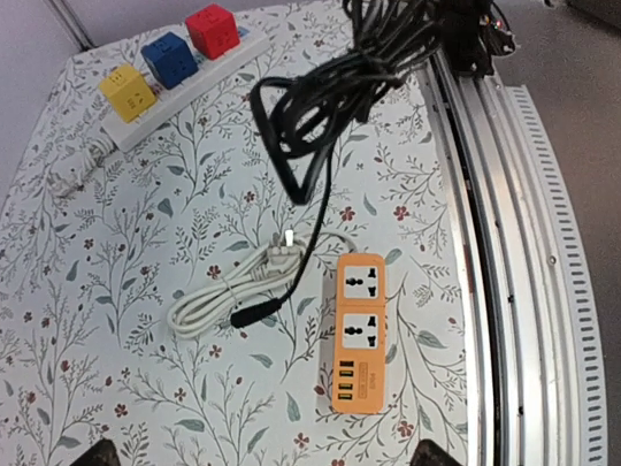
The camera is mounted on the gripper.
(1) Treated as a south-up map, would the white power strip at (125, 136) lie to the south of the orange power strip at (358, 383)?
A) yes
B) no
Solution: A) yes
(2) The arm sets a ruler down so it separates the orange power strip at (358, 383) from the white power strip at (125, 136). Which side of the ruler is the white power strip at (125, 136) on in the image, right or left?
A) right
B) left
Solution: B) left
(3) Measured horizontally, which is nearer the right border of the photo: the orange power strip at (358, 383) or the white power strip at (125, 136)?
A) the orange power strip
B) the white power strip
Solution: A) the orange power strip
